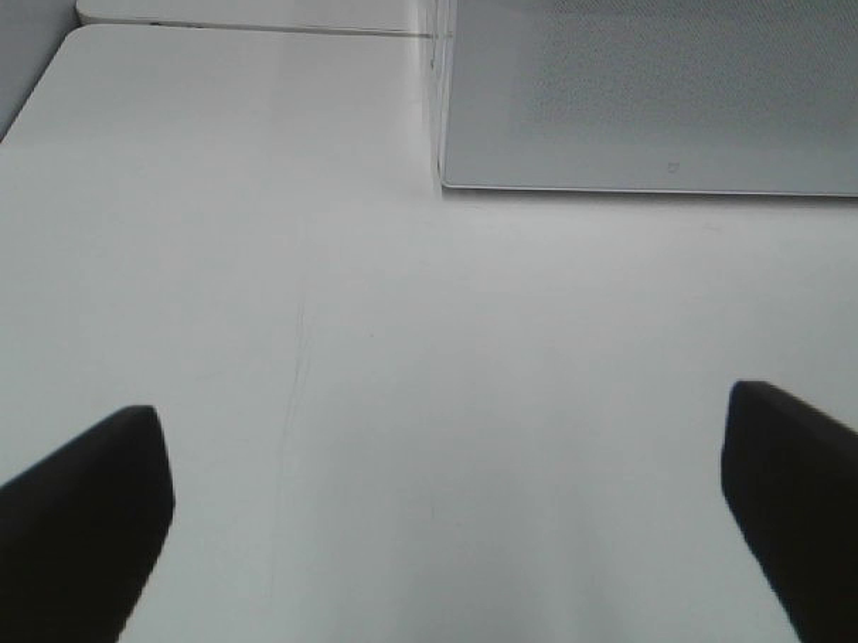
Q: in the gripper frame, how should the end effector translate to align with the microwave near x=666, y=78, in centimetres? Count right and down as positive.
15.4, -2.6
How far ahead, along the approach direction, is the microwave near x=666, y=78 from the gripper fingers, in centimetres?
39.4
